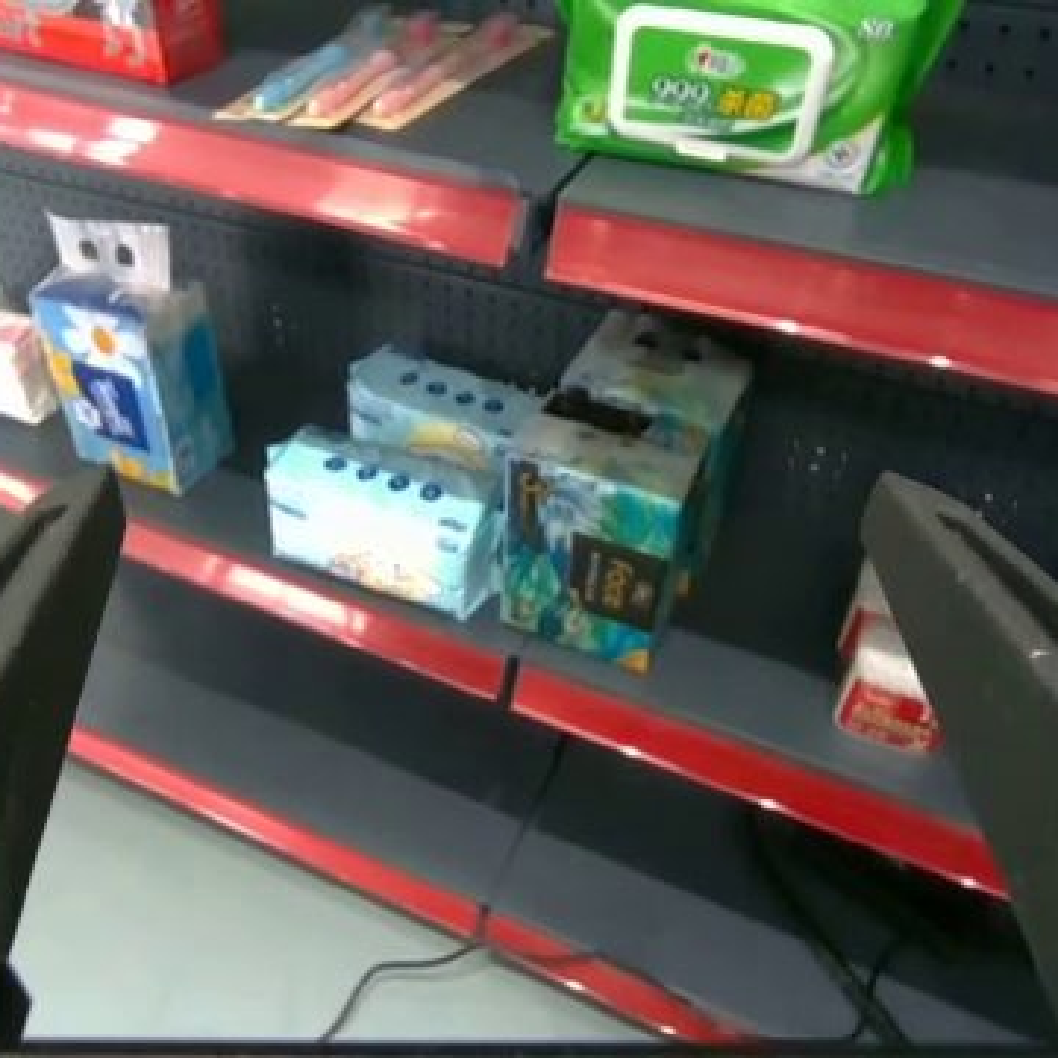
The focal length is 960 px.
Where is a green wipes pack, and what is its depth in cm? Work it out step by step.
Location: (739, 86)
Edges: (565, 96), (912, 96)
Size in pixels = 912 − 565 = 347 px
Actual size ≈ 18.7 cm
Distance = focal length × actual size / size in pixels = 960 × 18.7 / 347 = 51.7 cm
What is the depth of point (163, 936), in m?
1.107
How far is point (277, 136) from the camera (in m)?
0.588
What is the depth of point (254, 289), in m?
1.020
